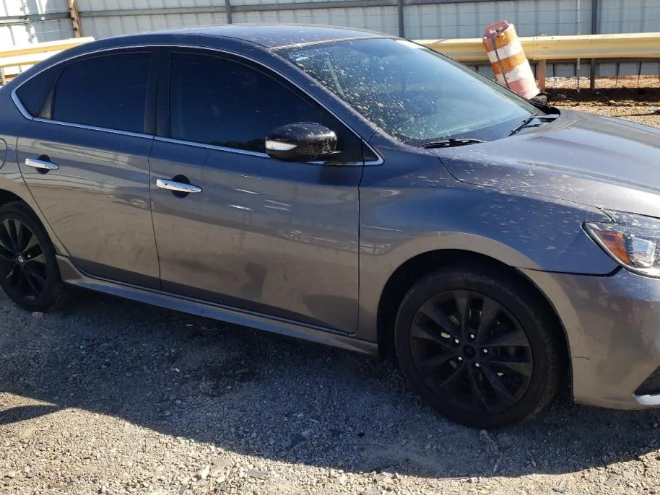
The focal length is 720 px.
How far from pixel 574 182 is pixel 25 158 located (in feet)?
10.6

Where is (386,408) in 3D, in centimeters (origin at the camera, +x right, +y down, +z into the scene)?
(27, 77, 346)

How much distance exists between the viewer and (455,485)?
2.88 meters

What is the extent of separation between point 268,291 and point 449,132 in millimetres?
1176

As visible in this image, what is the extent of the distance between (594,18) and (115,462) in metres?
13.1

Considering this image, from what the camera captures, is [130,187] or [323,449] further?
[130,187]

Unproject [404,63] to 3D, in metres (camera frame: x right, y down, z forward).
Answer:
(0.42, -1.02, 3.99)

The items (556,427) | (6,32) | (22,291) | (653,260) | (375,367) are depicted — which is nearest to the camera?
(653,260)

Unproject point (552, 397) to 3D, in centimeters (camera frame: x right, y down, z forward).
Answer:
(93, 63, 299)

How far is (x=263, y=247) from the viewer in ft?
11.5

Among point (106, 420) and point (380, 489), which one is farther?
point (106, 420)

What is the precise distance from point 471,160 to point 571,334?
85 cm

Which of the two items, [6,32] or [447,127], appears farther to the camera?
[6,32]

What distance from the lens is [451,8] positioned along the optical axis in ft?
48.5

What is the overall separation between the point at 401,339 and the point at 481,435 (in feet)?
1.79

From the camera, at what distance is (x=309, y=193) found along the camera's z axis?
3.33m

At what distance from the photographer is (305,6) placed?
16.2 metres

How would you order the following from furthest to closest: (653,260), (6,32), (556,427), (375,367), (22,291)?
(6,32)
(22,291)
(375,367)
(556,427)
(653,260)

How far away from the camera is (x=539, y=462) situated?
9.78 feet

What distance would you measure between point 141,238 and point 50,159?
84cm

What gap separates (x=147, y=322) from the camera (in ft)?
15.2

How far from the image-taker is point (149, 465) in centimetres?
319

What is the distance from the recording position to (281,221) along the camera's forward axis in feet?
11.2
